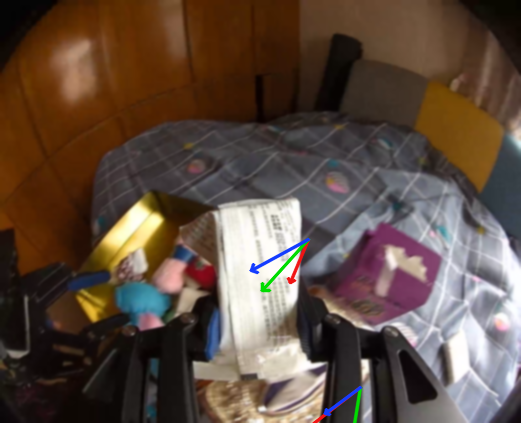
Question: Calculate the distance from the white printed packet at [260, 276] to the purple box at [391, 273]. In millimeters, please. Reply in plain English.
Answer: distance from the white printed packet at [260, 276] to the purple box at [391, 273] is roughly 141mm

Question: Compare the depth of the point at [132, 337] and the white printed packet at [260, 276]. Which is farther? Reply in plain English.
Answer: Comparing how far the point at [132, 337] and the white printed packet at [260, 276] are from the camera, the farther is the white printed packet at [260, 276].

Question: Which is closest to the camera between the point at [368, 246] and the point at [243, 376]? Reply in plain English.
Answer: Of the point at [368, 246] and the point at [243, 376], the camera is closer to the point at [243, 376].

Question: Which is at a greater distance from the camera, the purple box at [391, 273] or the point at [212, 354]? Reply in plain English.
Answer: As for the purple box at [391, 273] and the point at [212, 354], the farther away is the purple box at [391, 273].

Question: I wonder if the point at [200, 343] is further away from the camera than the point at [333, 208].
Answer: No

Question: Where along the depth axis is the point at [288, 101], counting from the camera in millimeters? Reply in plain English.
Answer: The depth at the point at [288, 101] is 1173mm.

